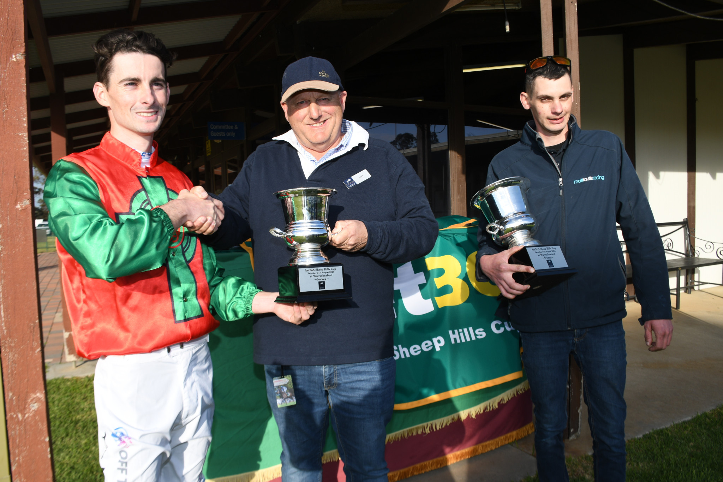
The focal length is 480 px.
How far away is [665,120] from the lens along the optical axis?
24.1ft

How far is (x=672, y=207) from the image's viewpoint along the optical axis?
24.6 ft

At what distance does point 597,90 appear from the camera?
22.9 ft

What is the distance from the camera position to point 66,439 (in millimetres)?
3369

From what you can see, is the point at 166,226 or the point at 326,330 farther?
the point at 326,330

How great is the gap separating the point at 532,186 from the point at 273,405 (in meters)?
1.54

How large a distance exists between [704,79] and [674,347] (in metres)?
4.92

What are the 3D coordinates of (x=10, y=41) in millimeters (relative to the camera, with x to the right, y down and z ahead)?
(-966, -549, 1312)

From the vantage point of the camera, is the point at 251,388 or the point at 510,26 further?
the point at 510,26

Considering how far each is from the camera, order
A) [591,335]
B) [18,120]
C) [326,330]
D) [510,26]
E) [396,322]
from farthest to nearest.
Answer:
[510,26], [396,322], [591,335], [326,330], [18,120]

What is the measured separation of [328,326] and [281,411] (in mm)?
399

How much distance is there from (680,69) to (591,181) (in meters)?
6.97

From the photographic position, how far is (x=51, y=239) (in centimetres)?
2762

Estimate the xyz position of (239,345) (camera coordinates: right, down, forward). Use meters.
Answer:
(-0.62, 0.53, 2.41)

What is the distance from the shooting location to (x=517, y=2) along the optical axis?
5.31 m

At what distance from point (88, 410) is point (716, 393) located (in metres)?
5.10

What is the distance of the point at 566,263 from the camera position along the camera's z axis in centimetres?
205

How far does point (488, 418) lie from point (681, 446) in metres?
1.26

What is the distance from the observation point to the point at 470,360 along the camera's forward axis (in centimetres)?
294

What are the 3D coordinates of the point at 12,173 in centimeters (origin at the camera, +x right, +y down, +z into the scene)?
(-95, -19, 130)

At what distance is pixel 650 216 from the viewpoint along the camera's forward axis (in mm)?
2217

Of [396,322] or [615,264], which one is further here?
[396,322]

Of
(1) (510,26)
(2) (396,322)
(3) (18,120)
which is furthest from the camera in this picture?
(1) (510,26)
